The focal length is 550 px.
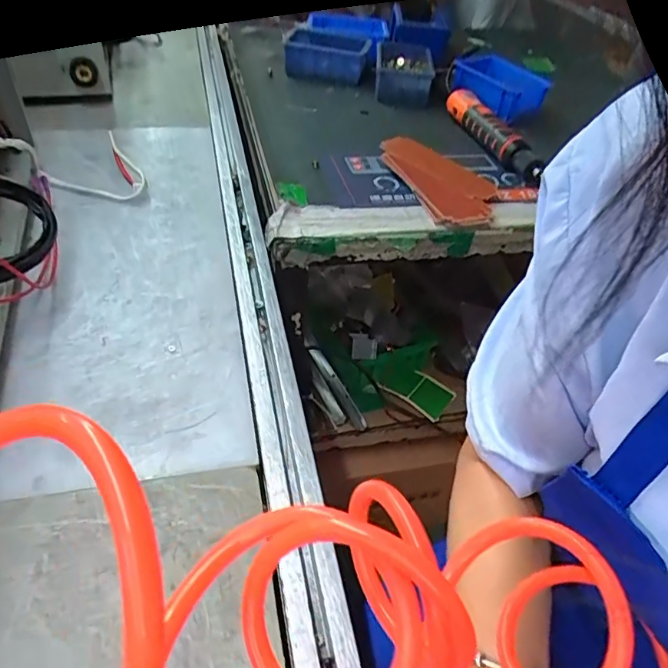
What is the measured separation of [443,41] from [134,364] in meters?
0.803

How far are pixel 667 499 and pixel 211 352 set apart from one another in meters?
0.378

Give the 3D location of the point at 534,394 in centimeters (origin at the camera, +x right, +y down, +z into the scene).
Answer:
(11.2, 3.4, 30.6)

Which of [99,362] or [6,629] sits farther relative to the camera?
[99,362]

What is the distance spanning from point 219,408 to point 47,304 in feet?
0.665

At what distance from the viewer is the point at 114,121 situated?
778 millimetres

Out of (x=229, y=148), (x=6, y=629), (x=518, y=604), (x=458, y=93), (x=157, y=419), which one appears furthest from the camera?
(x=458, y=93)

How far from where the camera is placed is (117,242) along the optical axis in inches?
23.66

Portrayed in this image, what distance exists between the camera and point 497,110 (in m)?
0.854

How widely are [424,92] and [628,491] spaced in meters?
0.769

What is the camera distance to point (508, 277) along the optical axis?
3.596 feet

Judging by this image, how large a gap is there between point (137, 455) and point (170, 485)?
0.038 meters

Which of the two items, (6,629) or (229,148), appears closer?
(6,629)

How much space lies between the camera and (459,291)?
1060 mm

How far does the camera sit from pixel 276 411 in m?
0.460

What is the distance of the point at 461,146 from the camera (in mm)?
786

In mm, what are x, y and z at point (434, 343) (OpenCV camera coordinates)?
(179, 17, 968)

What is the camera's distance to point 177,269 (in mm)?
574

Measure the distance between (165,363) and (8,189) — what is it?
23.6 centimetres

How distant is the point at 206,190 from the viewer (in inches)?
27.78

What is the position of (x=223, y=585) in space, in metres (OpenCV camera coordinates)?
(-0.072, 0.164, 0.356)

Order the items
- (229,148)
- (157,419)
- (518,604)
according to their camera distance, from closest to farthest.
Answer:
1. (518,604)
2. (157,419)
3. (229,148)
